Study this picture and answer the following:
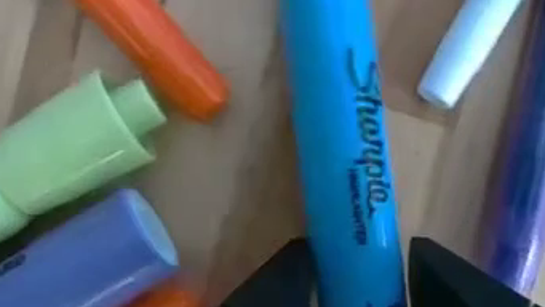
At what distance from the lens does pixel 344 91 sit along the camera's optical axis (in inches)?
3.54

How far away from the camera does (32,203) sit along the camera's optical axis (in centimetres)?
8.8

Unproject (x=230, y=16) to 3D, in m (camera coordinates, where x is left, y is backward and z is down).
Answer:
(0.008, -0.103, -0.026)

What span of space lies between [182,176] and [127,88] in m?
0.02

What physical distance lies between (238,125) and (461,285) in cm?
5.1

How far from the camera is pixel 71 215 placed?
98 millimetres

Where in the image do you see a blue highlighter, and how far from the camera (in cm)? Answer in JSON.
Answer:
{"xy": [346, 154], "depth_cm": 9.0}

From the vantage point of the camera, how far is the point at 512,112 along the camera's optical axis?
4.31 inches

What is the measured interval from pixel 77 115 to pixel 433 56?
68mm

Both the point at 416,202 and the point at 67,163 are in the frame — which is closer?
the point at 67,163

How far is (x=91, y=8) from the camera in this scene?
0.309 ft

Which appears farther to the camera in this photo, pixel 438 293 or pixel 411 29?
pixel 411 29

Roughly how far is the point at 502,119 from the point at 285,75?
0.158 feet

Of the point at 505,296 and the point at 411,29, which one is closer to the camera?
the point at 505,296

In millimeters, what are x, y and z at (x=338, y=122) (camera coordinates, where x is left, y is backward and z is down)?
(-12, -90, -5)

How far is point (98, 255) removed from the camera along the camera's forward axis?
8.8 cm

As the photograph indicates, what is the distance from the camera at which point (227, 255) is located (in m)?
0.10

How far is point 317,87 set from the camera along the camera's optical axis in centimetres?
9.1
